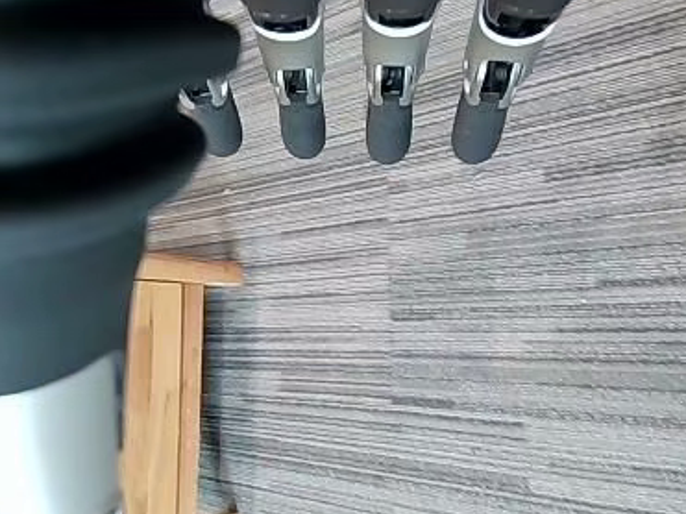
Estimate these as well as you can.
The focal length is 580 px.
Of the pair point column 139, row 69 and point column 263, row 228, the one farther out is point column 263, row 228.
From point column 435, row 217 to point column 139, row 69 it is 62.3 centimeters.
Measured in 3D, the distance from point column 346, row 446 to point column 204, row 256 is 36.3 centimeters.
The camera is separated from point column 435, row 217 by 67.0 centimeters.
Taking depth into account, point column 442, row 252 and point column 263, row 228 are 27.6 centimeters apart.
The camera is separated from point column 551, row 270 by 59.2 centimeters.
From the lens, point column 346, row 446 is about 71.4 centimeters away.
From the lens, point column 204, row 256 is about 88.6 centimeters away.
